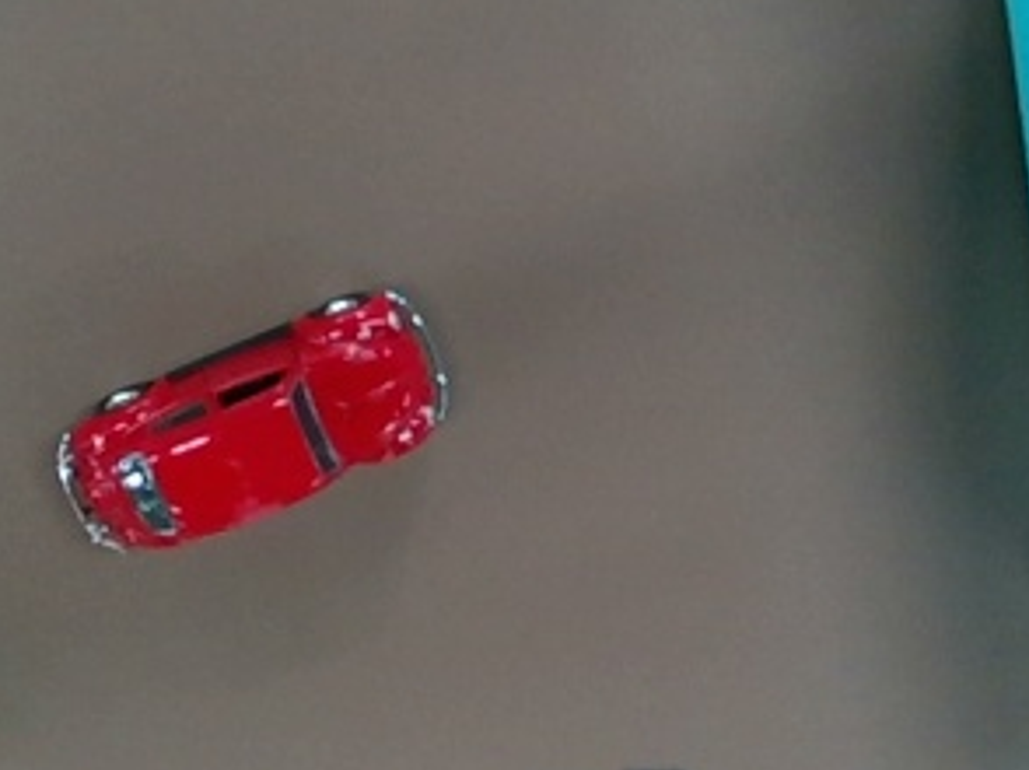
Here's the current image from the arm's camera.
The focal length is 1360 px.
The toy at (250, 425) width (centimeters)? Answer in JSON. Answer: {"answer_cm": 4.7}
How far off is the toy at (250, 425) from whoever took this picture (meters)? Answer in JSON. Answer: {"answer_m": 0.370}
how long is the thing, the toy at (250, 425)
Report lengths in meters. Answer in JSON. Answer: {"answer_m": 0.111}
